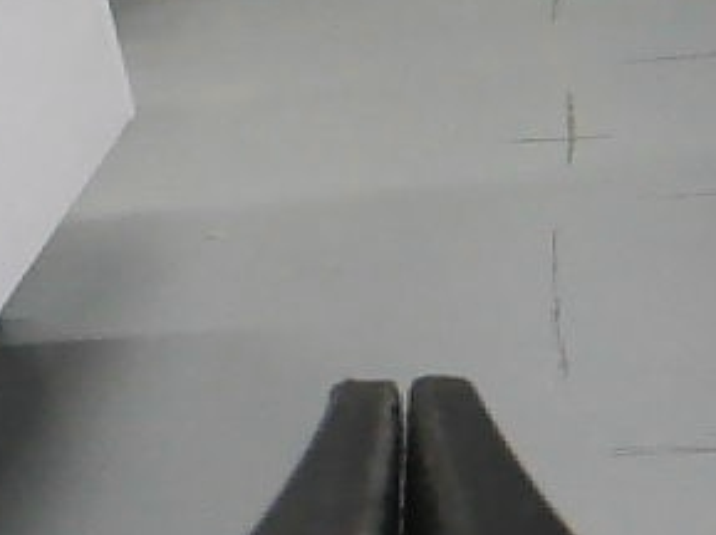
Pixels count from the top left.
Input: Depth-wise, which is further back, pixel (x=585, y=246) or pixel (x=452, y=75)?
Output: Pixel (x=452, y=75)
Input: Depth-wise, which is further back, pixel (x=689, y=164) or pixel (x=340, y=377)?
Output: Pixel (x=689, y=164)
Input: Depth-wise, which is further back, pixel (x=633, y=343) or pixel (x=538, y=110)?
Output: Pixel (x=538, y=110)
